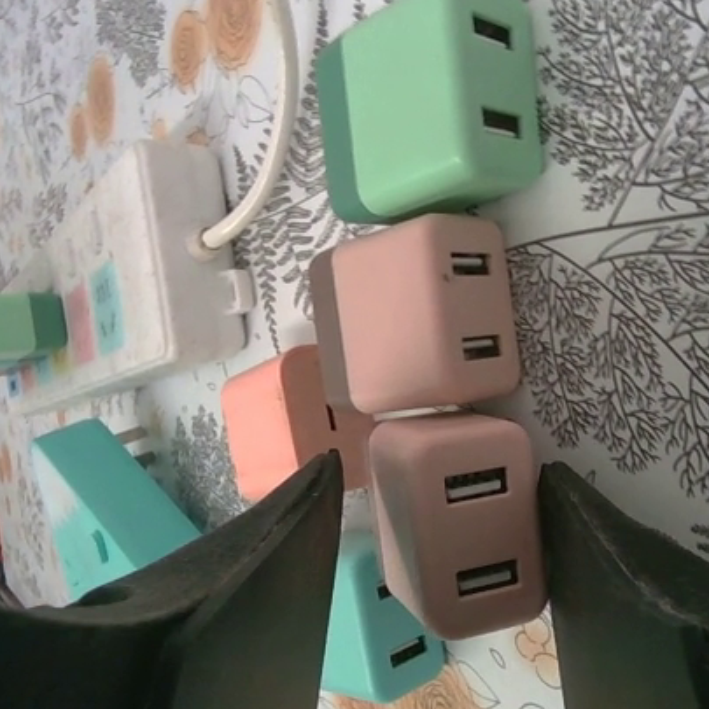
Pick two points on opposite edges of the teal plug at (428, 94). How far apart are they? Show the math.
True span: about 4.8 cm
Edge pixels: (320, 107), (534, 82)
Apparent span = sqrt((534 - 320)^2 + (107 - 82)^2) = 215 px
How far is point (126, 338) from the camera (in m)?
0.262
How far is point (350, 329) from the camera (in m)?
0.158
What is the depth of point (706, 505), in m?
0.128
